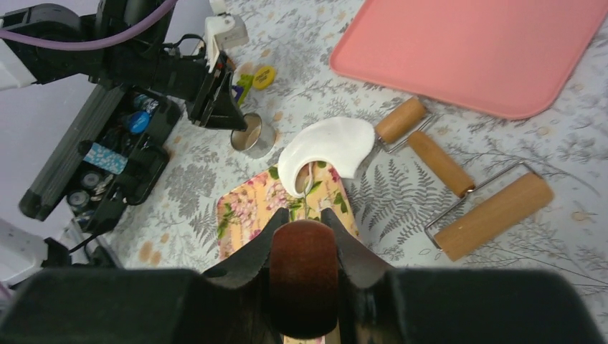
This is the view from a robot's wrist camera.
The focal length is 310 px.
With zero at the image's left edge, would a horizontal ruler reading at the yellow disc at [264, 74] exceed one at the wooden rolling pin at [526, 195]?
no
With y growing downward, would a filter keeping objects whose y is smaller than the y of the wooden rolling pin at [526, 195] keep the yellow disc at [264, 74]?
yes
A point further along the ray from the wooden rolling pin at [526, 195] past the yellow disc at [264, 74] lies on which side of the yellow disc at [264, 74], right or left?
left
If the photo is cropped starting at the lower edge, would the yellow disc at [264, 74] be removed before the wooden rolling pin at [526, 195]?
no
